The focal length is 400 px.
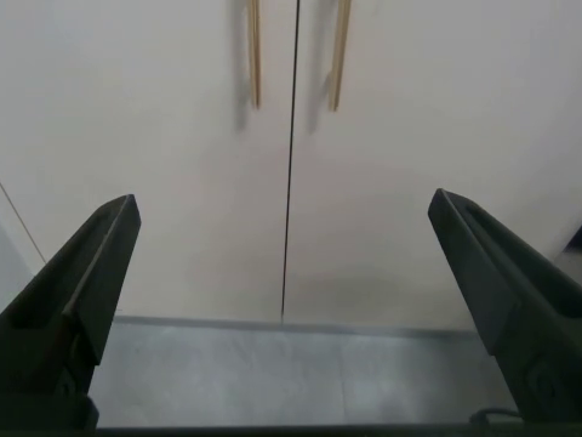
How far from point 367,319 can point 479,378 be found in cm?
27.0

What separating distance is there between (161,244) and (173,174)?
5.51 inches

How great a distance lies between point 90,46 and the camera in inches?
15.26

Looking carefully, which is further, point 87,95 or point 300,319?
point 300,319

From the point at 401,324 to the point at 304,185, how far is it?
380 mm

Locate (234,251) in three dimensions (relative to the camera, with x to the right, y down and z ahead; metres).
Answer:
(-0.088, 0.052, 0.602)

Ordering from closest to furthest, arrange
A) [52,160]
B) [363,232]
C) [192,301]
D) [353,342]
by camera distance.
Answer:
[52,160] < [363,232] < [192,301] < [353,342]

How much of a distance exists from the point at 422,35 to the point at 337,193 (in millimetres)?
209

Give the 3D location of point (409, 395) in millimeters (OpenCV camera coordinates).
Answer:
(225, 338, 758)

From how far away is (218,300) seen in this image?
2.254 feet

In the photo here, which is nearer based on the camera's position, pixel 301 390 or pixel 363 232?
pixel 363 232

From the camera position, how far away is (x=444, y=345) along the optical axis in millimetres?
834

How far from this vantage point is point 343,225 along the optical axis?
56.8 cm

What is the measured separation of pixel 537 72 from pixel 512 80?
0.024 meters

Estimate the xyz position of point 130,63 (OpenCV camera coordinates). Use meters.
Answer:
(-0.171, -0.165, 0.402)

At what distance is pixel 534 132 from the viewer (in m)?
0.472

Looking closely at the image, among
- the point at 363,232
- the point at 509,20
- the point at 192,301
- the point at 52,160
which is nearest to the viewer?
the point at 509,20

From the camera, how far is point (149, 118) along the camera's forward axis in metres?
0.445

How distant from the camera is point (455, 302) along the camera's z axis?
0.695 m

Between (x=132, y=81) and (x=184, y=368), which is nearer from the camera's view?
(x=132, y=81)

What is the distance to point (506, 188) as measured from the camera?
1.729 ft

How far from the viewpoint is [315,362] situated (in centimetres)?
78.6

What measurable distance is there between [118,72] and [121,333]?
59.1 centimetres
